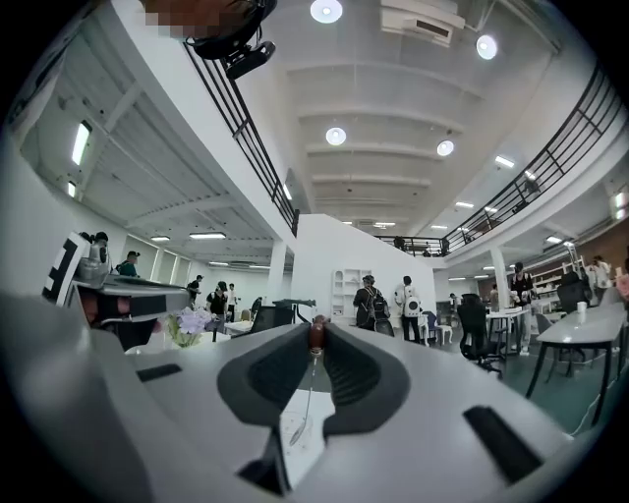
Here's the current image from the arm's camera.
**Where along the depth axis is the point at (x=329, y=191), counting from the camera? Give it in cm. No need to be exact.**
814

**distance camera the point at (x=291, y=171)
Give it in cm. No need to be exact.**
565

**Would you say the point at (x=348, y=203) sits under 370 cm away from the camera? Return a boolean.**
false

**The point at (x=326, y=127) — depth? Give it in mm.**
4797

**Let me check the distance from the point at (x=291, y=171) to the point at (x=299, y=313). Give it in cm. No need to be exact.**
541

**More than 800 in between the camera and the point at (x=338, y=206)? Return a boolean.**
false

